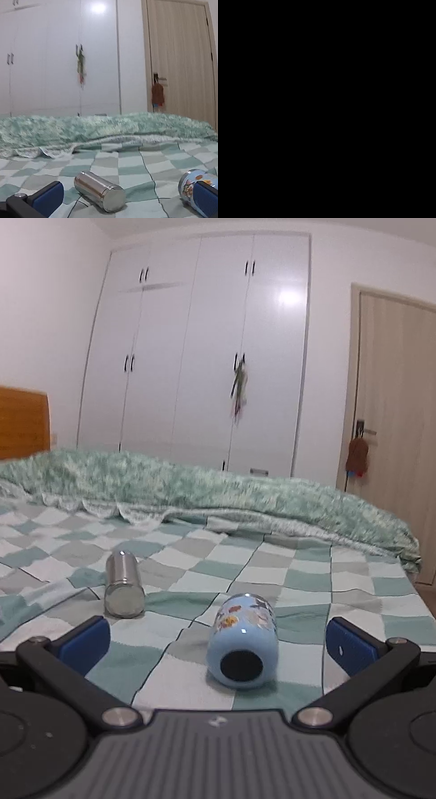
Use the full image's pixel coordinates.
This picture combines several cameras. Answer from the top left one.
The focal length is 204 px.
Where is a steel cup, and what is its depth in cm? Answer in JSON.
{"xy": [100, 191], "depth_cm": 43.4}
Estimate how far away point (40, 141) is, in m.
1.032
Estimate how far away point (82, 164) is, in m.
0.774
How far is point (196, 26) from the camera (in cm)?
225.1
